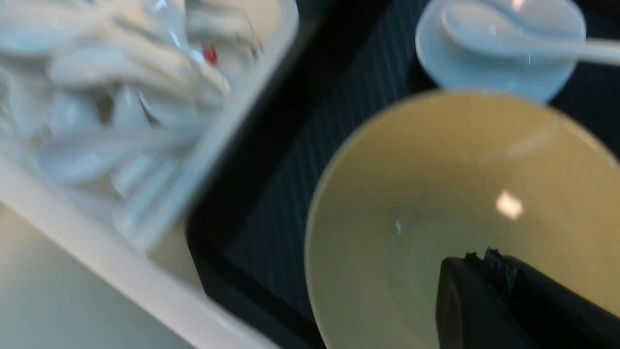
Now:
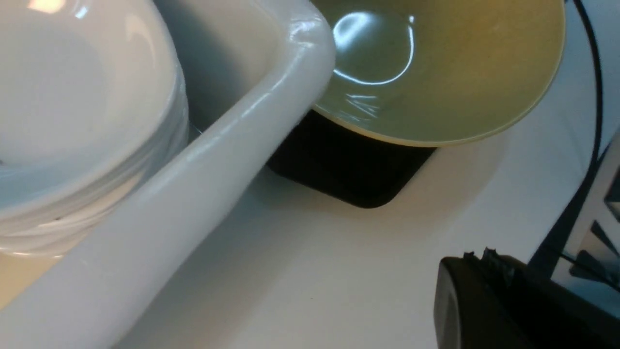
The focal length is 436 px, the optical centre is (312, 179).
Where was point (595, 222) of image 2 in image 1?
out of view
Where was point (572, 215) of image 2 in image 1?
out of view
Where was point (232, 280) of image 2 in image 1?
out of view
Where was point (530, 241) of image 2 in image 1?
out of view
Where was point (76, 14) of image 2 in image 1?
out of view
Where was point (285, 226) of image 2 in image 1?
out of view
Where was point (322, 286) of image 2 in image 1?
out of view
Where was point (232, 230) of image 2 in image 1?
out of view
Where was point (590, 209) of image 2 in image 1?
out of view
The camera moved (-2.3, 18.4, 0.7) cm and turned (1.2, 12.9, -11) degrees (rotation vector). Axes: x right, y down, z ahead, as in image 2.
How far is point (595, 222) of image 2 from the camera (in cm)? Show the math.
In image 1: out of view, so can't triangulate
Depth: about 34.6 cm
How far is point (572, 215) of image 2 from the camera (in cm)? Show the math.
In image 1: out of view, so can't triangulate
Depth: about 34.5 cm
